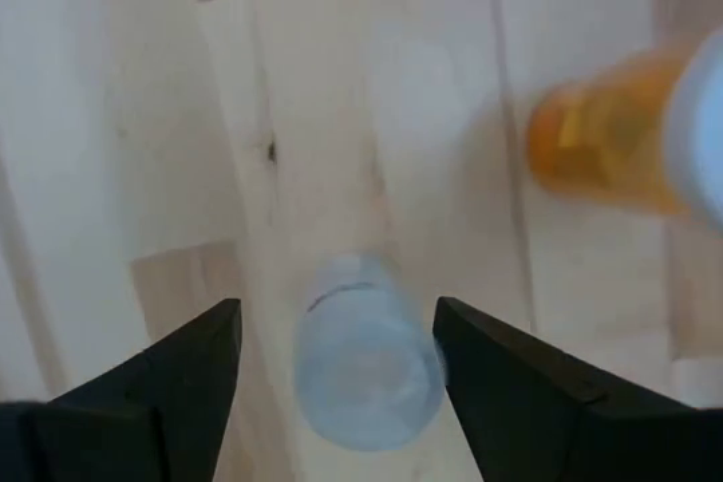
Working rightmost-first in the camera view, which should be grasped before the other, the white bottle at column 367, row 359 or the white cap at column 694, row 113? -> The white cap.
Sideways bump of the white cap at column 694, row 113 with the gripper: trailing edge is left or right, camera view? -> Left.
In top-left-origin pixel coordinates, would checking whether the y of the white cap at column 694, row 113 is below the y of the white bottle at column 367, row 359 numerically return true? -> Yes.
